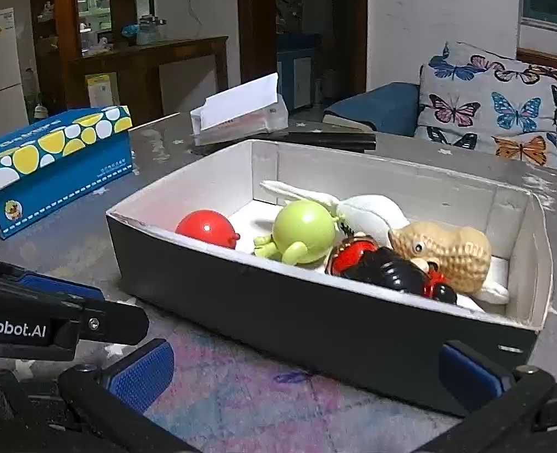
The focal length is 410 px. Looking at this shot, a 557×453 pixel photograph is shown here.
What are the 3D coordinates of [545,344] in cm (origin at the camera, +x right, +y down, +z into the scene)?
(18.5, 8.1, 23.3)

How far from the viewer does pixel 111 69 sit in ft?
6.978

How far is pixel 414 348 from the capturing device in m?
0.187

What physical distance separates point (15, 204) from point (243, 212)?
27.5 centimetres

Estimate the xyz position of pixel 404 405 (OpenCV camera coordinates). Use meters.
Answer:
(0.070, 0.101, 0.208)

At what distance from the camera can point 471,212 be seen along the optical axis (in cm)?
32.7

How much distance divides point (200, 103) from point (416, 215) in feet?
8.987

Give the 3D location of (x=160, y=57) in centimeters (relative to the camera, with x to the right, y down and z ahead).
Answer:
(-69.1, -97.5, 215.9)

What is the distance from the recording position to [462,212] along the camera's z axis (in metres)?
0.332

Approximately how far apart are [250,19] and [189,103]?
827 mm

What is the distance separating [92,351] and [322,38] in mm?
3983

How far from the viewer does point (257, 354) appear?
25.2cm

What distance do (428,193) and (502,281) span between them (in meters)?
0.101

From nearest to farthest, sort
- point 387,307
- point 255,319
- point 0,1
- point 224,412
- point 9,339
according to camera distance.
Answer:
1. point 9,339
2. point 387,307
3. point 224,412
4. point 255,319
5. point 0,1

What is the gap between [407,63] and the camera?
195.7 cm

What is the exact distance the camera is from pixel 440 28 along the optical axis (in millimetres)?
1777

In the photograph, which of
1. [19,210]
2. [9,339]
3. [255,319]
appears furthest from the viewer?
[19,210]

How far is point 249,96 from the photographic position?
56.7 centimetres

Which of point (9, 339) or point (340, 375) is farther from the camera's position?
point (340, 375)

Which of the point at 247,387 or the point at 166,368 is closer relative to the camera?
the point at 166,368

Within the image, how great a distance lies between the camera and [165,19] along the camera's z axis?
2680mm

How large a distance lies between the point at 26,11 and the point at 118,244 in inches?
194.47
